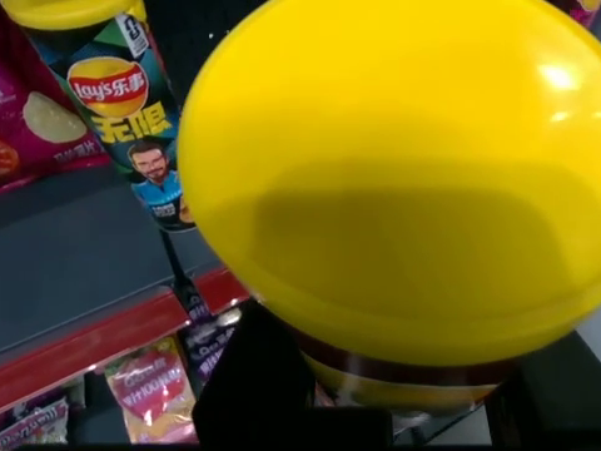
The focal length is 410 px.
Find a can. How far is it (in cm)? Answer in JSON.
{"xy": [88, 33], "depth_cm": 23.2}
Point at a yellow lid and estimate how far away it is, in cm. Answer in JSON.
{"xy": [65, 18], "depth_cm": 22.0}
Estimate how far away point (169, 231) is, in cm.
37.6
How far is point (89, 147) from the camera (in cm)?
41.4
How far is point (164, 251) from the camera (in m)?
0.38
